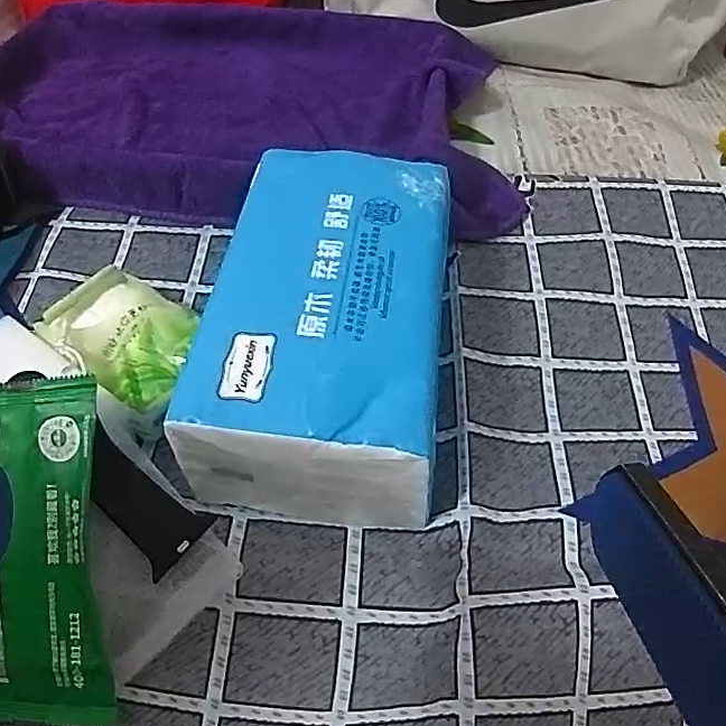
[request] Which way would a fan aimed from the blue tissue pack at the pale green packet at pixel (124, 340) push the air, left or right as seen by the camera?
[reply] left
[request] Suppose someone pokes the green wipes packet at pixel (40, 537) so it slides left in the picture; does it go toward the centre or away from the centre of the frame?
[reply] away from the centre
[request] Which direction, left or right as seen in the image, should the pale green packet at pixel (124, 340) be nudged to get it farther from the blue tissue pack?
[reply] left
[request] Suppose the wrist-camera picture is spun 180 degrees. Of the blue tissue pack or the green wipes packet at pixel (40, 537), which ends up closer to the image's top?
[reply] the green wipes packet
